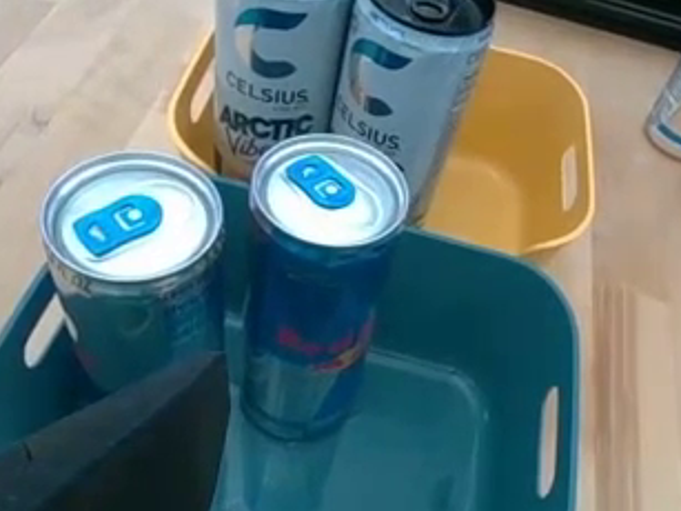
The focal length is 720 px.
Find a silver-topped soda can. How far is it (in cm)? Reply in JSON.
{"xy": [129, 218], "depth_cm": 21.5}
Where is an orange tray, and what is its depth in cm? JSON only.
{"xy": [515, 198], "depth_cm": 44.2}
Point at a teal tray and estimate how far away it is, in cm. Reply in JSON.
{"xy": [420, 505], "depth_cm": 31.6}
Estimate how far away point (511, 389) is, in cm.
33.1
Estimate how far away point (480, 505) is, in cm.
31.7
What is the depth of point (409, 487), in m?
0.320
